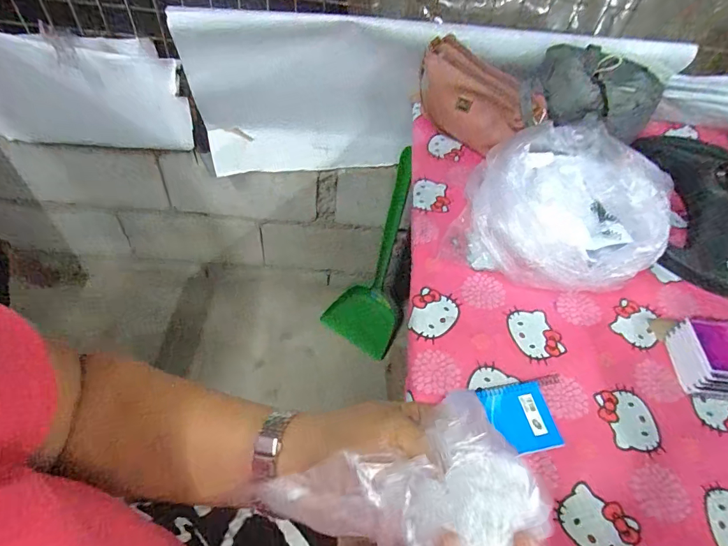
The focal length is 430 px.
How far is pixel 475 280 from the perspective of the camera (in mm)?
665

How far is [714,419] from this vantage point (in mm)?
569

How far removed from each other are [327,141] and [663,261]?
28.94 inches

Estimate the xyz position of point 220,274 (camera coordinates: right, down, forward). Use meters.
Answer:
(-0.464, 0.005, 1.388)

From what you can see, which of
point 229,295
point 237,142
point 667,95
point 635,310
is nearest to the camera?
point 635,310

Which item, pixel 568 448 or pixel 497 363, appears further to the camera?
pixel 497 363

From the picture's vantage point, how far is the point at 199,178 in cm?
109.5

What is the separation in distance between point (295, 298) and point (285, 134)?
56.4 cm

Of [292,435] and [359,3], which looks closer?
[292,435]

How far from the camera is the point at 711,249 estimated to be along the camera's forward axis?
0.732 metres

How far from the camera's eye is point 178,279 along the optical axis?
4.596 feet

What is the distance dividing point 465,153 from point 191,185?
70.3 centimetres

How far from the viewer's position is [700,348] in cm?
57.2

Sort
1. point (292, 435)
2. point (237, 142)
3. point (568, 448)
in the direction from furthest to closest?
point (237, 142), point (568, 448), point (292, 435)

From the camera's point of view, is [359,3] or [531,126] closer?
[531,126]

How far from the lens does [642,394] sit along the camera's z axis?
58.3 centimetres

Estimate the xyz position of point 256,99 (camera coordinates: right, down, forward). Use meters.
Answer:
(-0.235, -0.381, 0.943)

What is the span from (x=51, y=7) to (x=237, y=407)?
0.998m

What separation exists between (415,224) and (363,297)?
2.329ft

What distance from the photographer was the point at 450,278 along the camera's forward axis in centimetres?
66.5

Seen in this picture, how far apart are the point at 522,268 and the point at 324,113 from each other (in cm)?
60.0

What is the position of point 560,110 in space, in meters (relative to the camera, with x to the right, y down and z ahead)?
(0.335, -0.277, 0.733)

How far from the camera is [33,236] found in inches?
48.73
